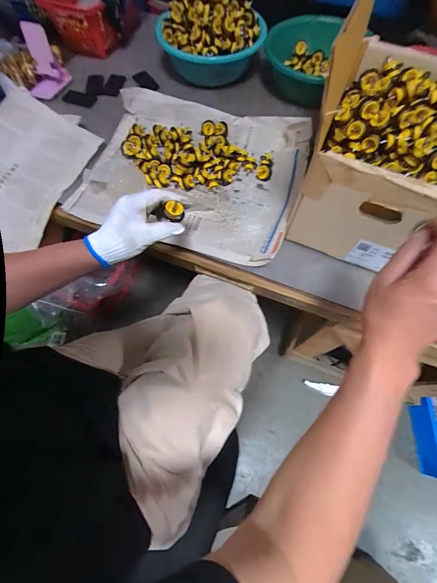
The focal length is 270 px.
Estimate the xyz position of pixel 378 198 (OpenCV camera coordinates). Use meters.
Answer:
(0.220, -0.127, 0.377)

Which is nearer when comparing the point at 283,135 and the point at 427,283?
the point at 427,283

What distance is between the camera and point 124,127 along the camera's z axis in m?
0.643

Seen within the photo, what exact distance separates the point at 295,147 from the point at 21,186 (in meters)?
0.596

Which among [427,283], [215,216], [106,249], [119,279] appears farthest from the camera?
[119,279]

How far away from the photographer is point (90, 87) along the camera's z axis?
72.4 cm

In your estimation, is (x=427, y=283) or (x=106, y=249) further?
(x=106, y=249)

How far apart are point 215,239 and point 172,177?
0.545 ft

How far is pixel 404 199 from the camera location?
0.361 metres

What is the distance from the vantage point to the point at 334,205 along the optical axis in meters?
0.420

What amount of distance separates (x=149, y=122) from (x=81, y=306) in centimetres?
65.3

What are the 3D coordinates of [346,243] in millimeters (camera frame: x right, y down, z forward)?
(224, -83, 478)

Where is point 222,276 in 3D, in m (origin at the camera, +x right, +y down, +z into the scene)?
(0.007, -0.029, 0.551)

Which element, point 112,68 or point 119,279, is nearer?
point 112,68

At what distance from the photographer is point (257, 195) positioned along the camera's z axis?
585 mm

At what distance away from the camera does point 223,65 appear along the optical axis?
2.123 feet

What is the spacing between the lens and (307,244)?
20.42 inches

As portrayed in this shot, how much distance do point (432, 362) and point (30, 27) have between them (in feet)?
3.749

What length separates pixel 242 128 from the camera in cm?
64.8

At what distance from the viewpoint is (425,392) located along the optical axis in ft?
2.527

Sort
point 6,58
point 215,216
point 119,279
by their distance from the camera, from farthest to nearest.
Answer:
point 119,279 → point 6,58 → point 215,216

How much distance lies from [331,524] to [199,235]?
45.6cm

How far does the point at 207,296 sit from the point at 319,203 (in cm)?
23.1
